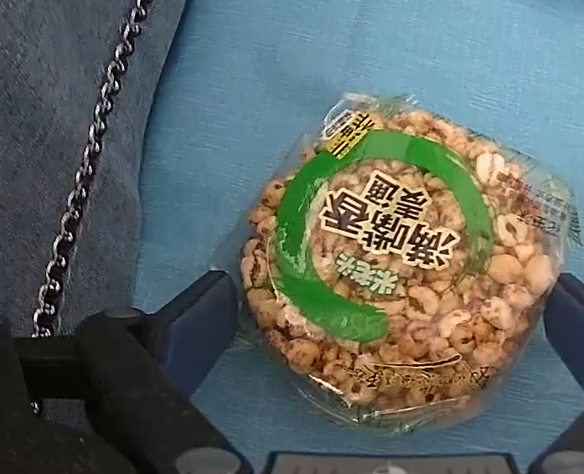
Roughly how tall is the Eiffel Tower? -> About 330 metres
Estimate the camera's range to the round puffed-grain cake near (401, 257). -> 13 centimeters.
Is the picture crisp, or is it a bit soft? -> It's a little soft and grainy, though the larger printed characters are still readable.
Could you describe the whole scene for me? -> A round snack in a clear wrapper with a green ring and Chinese lettering lies on a light blue surface, with dark gripper parts reaching in from the bottom and sides. On the left, a metal chain runs across dark grey-blue fabric.
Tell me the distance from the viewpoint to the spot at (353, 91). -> 20 centimeters.
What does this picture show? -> It shows a clear-wrapped round cake of puffed grains and nuts on a blue surface, with a gripper's dark jaws on either side of it.
